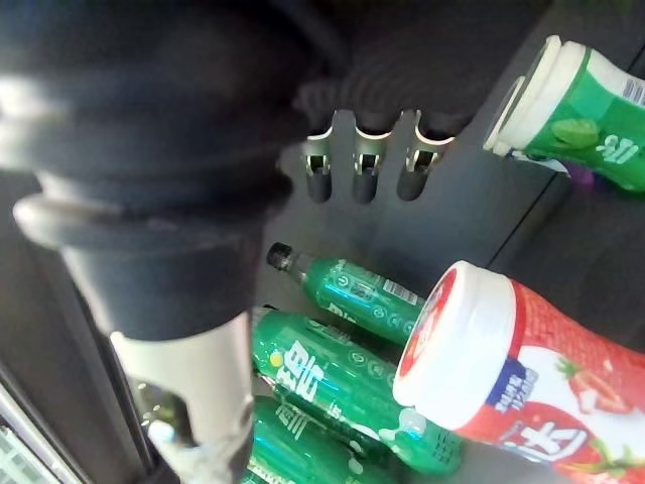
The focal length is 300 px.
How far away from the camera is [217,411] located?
0.08 meters

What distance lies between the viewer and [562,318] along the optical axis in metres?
0.10

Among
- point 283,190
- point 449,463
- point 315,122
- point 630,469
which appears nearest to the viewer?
point 283,190

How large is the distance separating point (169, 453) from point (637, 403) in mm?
135

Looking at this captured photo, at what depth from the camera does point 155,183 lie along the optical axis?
0.05 meters

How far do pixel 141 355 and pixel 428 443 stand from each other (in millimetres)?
212

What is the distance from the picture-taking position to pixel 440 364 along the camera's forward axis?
0.09 metres

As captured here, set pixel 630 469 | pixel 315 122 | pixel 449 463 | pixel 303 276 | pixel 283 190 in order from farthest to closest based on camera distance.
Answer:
pixel 303 276 → pixel 449 463 → pixel 315 122 → pixel 630 469 → pixel 283 190

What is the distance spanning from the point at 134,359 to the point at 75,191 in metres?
0.04

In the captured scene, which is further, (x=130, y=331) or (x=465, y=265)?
(x=465, y=265)

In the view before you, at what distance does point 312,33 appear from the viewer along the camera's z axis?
0.160 ft

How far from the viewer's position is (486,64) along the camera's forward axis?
0.216 feet

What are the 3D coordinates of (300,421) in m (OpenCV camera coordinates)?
(-0.011, 0.143, 0.258)

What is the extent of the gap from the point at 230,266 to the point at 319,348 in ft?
0.63

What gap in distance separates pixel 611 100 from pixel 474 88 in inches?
5.00

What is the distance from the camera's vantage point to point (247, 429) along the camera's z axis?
0.09m

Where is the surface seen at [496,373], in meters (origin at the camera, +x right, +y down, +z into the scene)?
(0.052, 0.034, 0.088)

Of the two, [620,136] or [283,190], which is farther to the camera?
[620,136]

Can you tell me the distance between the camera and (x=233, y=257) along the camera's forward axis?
0.207 feet

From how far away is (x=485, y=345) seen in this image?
89mm

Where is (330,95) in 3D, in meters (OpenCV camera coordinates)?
(0.003, -0.034, 0.066)

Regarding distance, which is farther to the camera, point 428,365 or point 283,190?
point 428,365
